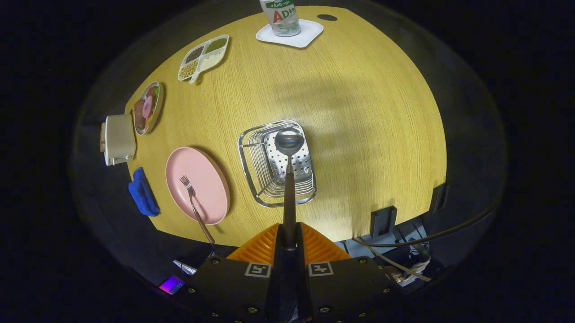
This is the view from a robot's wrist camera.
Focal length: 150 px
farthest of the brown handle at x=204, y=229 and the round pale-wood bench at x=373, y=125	the brown handle
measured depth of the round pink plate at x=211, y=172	0.263 m
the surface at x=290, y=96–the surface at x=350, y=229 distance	0.312 m
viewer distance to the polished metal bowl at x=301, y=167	0.238 m
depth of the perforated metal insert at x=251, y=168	0.254 m
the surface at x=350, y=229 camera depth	0.246 m
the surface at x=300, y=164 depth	0.238 m
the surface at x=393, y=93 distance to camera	0.197 m
